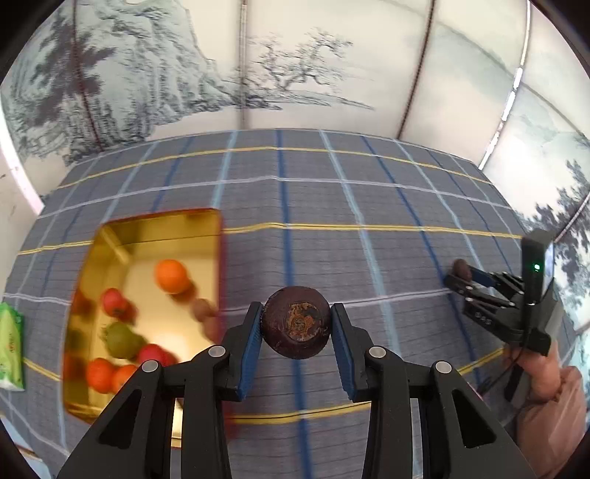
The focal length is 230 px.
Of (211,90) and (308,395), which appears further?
(211,90)

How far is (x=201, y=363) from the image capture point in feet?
0.211

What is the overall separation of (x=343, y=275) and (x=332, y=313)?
0.517 ft

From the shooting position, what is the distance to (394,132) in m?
0.615

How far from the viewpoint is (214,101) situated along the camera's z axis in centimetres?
50.2

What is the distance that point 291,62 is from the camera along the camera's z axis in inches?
17.40

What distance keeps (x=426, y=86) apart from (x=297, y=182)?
0.571 metres

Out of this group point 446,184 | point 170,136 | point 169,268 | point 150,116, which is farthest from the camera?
point 170,136

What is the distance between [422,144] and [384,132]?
16.1cm

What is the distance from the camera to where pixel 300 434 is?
0.490ft

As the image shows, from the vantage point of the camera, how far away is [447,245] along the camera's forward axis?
30.1 cm

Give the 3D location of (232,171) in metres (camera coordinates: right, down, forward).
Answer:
(-0.110, -0.136, 0.365)

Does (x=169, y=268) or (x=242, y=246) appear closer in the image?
(x=169, y=268)

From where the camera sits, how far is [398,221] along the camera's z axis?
12.63 inches

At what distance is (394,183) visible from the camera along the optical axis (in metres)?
0.386

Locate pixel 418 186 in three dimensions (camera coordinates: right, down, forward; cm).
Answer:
(24.2, -12.4, 39.0)

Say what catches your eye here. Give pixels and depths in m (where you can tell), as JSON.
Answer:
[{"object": "gold tin tray", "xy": [110, 235], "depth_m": 0.224}, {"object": "green fruit", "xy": [120, 340], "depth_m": 0.154}, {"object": "dark brown round fruit", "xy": [295, 321], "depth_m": 0.098}, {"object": "green packet", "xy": [11, 353]}]

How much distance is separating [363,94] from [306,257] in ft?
1.814
